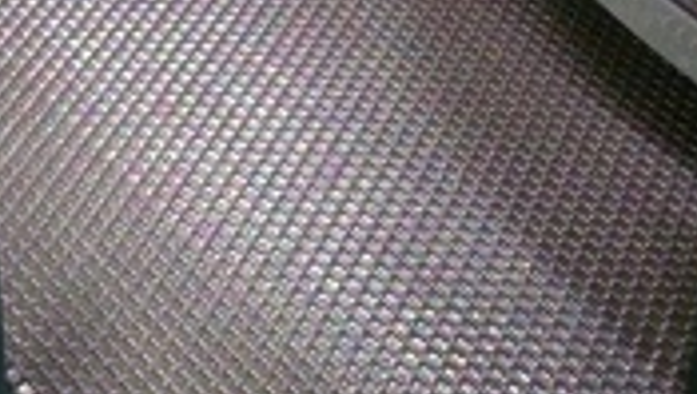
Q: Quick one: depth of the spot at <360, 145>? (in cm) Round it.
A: Around 12 cm.
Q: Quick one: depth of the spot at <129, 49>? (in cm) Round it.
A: Around 12 cm.
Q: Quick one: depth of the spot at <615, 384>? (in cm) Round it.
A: Around 11 cm.
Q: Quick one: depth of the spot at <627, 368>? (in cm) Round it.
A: Around 11 cm.
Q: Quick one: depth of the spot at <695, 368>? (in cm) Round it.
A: Around 11 cm.
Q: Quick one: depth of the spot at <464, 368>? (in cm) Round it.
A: Around 11 cm.
